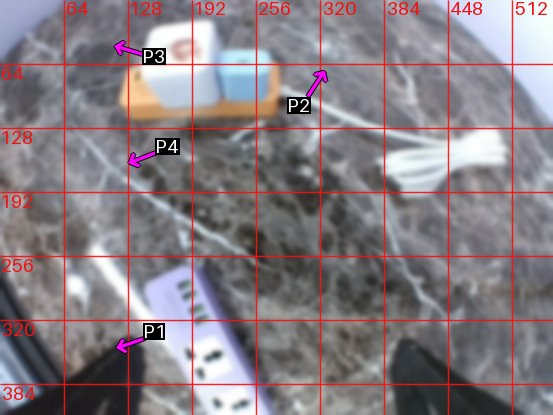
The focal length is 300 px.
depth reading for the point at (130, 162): 277 mm
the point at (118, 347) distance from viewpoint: 80 mm
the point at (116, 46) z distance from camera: 309 mm
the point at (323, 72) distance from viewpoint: 303 mm
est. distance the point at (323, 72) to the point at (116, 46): 264 mm
